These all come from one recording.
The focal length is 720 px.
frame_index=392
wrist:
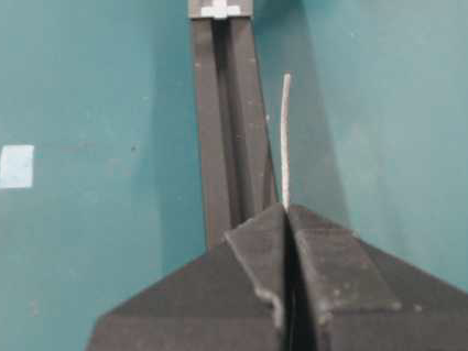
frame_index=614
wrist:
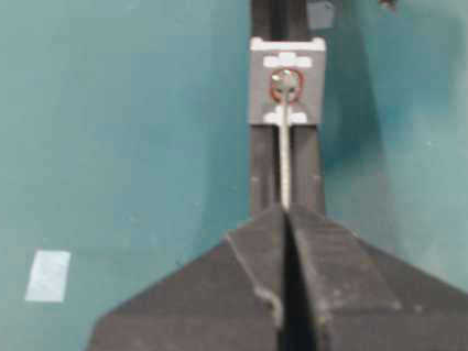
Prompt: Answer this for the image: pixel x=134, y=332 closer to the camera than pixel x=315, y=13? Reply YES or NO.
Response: YES

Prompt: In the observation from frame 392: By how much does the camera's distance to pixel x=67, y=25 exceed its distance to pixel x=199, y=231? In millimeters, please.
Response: 57 millimetres

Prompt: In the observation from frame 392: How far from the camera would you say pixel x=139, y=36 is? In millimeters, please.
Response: 275 millimetres

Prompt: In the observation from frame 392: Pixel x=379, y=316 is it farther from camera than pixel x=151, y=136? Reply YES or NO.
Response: NO

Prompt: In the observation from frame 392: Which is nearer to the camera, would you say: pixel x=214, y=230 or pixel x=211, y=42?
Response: pixel x=214, y=230

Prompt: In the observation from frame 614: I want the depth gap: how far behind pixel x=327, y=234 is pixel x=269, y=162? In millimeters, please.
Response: 72 millimetres

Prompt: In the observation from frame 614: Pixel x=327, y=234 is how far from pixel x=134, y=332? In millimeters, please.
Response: 49 millimetres

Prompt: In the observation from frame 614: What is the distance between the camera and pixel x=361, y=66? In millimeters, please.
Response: 273 millimetres

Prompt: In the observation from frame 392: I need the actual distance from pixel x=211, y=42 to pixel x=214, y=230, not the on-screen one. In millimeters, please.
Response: 67 millimetres

